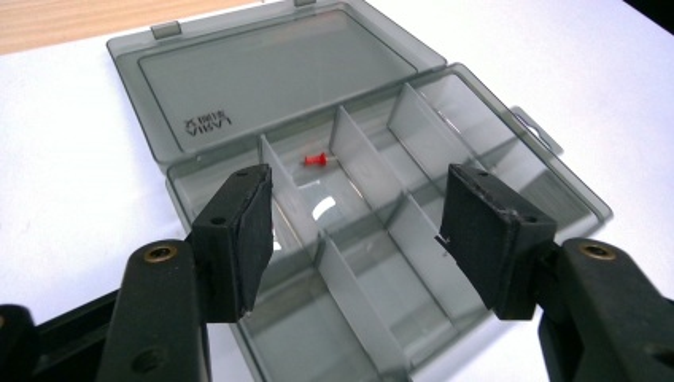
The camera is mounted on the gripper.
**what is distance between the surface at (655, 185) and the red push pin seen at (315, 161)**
About 26.0 centimeters

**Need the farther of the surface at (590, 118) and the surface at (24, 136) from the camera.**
The surface at (590, 118)

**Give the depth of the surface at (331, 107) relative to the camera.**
About 19.3 centimeters

